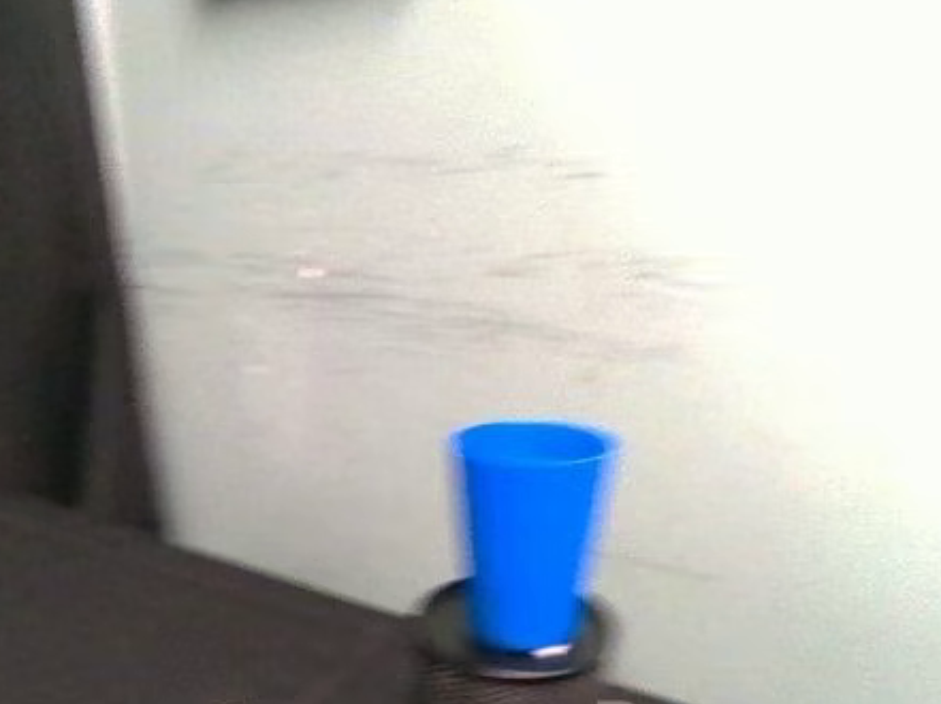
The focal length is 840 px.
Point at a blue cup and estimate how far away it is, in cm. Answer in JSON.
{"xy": [536, 476], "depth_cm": 30.6}
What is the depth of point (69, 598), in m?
0.587
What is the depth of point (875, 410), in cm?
60.0
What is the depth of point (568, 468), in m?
0.306
